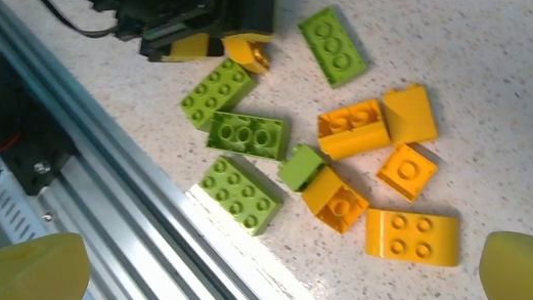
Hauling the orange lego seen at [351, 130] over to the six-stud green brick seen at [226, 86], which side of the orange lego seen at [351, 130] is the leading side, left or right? Left.
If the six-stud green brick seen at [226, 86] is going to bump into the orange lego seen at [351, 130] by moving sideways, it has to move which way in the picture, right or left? Right.
